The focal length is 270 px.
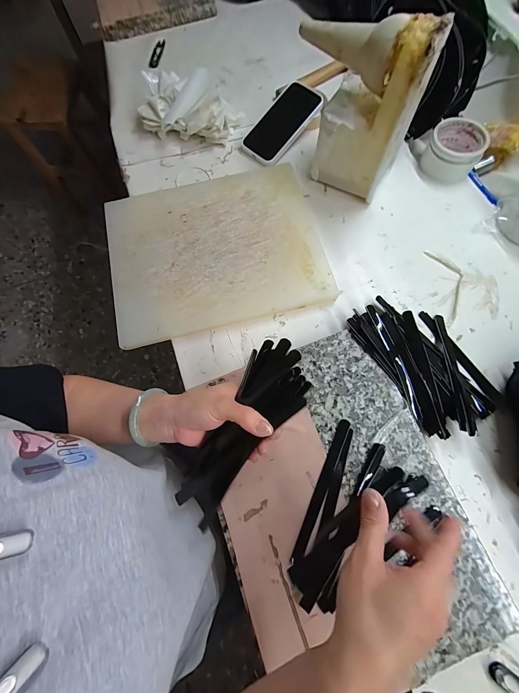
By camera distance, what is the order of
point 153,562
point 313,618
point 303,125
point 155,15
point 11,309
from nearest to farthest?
point 153,562 < point 313,618 < point 303,125 < point 155,15 < point 11,309

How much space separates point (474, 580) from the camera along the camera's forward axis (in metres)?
0.301

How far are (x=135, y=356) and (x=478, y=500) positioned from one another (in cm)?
117.5

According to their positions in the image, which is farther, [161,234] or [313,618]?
[161,234]

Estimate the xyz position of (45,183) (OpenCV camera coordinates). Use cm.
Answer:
(-104.1, -79.1, 130.1)

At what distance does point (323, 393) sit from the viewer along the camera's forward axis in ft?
1.206

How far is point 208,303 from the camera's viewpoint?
413mm

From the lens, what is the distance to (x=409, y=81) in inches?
12.91

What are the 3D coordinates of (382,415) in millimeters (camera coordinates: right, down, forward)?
(164, 92, 357)

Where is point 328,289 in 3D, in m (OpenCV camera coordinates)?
(0.109, -0.090, 0.419)

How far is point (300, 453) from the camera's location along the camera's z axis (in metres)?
0.346

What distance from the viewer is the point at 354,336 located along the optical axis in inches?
15.34

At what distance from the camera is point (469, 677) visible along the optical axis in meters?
0.294

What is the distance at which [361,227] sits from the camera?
18.56 inches

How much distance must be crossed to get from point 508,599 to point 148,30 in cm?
124.6

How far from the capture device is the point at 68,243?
1309mm

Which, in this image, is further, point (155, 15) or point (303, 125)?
point (155, 15)

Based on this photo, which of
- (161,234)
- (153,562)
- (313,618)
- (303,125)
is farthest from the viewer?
(303,125)

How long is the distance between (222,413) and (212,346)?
0.533 feet

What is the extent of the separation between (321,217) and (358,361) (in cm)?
26.9

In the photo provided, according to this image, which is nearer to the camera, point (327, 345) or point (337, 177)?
point (327, 345)

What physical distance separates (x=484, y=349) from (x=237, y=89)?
0.730m

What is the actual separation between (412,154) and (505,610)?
0.704 meters
